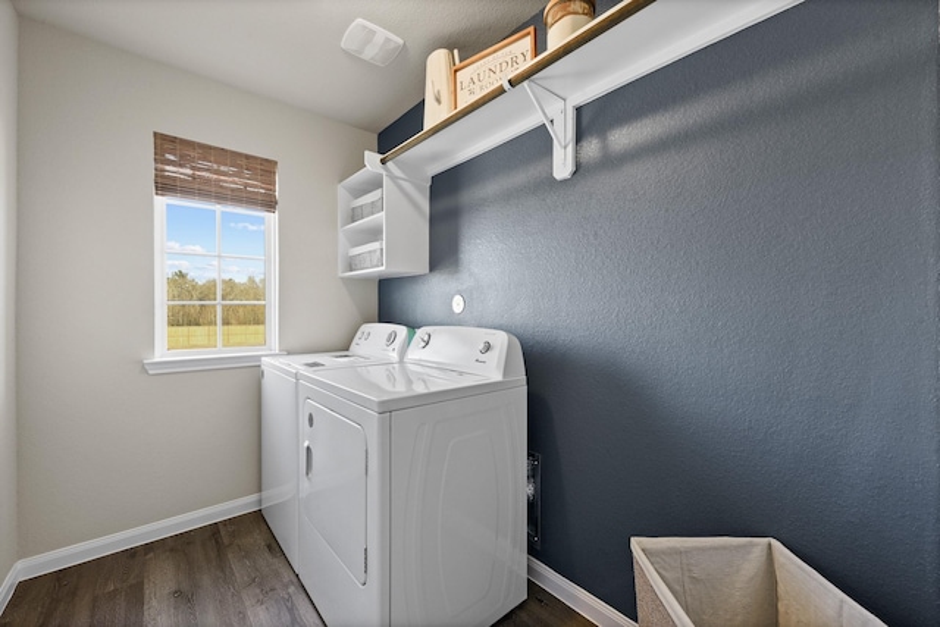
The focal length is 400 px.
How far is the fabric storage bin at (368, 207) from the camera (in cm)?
242.5
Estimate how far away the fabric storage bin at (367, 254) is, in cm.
236.1
